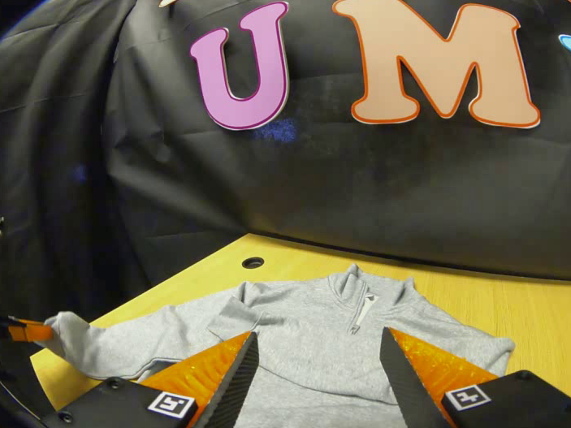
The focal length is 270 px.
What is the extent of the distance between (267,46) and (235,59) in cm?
9.1

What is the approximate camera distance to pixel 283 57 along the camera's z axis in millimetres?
452

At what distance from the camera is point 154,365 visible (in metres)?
0.304

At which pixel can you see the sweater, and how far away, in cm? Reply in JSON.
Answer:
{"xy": [313, 382], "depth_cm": 26.4}

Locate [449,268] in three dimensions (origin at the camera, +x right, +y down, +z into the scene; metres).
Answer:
(0.359, 0.135, 0.483)

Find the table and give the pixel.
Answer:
(549, 308)

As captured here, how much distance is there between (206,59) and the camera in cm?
52.1

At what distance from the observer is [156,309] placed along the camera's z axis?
494mm

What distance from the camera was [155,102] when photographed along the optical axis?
0.643 metres

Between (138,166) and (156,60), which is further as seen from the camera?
(138,166)

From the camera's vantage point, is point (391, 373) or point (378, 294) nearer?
point (391, 373)

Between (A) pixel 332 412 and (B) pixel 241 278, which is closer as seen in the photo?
(A) pixel 332 412

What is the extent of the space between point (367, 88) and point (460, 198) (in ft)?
0.975

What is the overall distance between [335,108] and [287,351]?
1.634ft

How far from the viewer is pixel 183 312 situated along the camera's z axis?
18.40 inches

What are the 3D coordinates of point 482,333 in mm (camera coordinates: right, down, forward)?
(287, 200, 265)

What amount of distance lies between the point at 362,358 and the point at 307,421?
0.416 ft

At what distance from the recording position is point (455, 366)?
0.260 feet

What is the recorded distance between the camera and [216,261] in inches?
27.15
